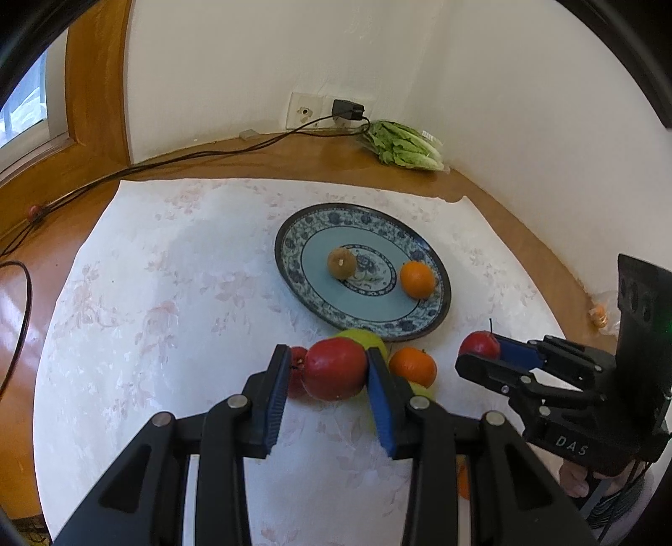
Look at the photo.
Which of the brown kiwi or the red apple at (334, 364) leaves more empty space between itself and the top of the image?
the red apple
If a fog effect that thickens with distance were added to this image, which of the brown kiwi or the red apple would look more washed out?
the brown kiwi
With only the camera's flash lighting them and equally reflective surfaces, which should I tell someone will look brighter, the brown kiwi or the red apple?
the red apple
